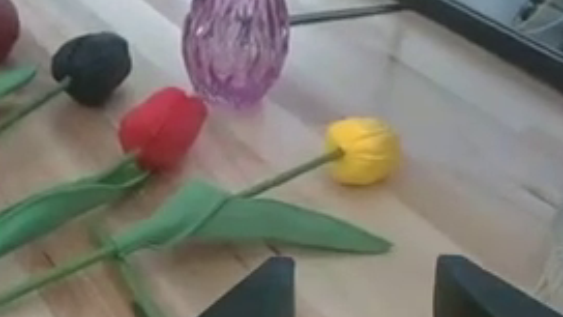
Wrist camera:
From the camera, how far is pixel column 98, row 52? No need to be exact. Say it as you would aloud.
Thirty-five centimetres
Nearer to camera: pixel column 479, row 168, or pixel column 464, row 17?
Pixel column 479, row 168
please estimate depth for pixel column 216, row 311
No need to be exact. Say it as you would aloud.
Eight centimetres
